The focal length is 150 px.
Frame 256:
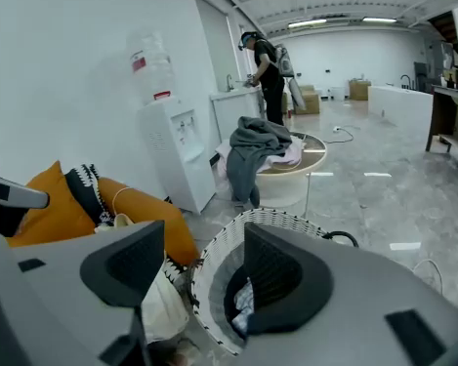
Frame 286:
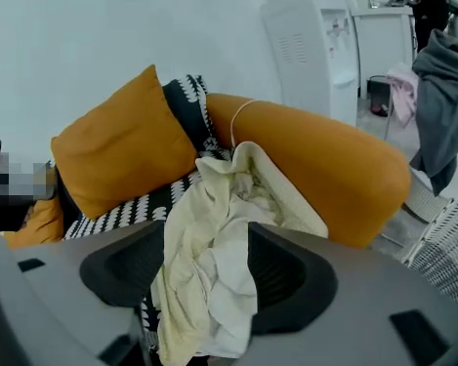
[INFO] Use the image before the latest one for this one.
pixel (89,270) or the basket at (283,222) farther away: the basket at (283,222)
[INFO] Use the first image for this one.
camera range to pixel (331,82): 158 inches
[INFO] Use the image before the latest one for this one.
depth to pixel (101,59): 19 inches
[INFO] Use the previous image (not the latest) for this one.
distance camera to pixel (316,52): 141 inches
